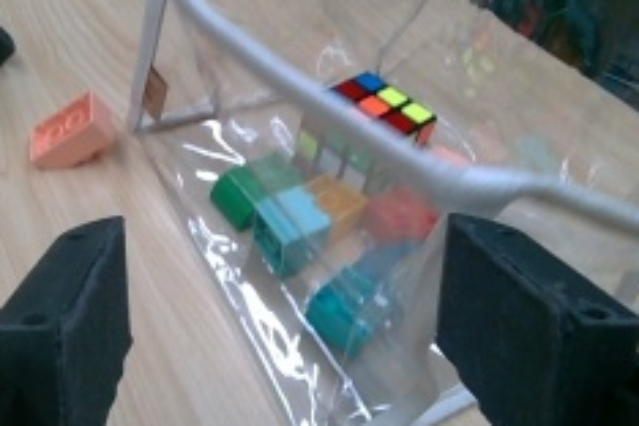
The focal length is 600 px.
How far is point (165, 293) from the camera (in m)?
0.31
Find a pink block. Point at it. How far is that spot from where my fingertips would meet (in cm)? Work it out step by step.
Where the fingertips would meet: pixel (283, 251), depth ≈ 11.2 cm
Pink block: pixel (75, 132), depth ≈ 34.9 cm
Ahead = object depth − fingertip depth = 34.9 − 11.2 = 23.7 cm
Right of the fingertips ≈ -10.3 cm
Down from the fingertips ≈ -5.6 cm
Straight-line distance = √(ahead² + right² + down²) = √(23.7² + (-10.3)² + (-5.6)²) = 26.4 cm
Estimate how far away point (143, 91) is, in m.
0.36
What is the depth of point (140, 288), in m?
0.31
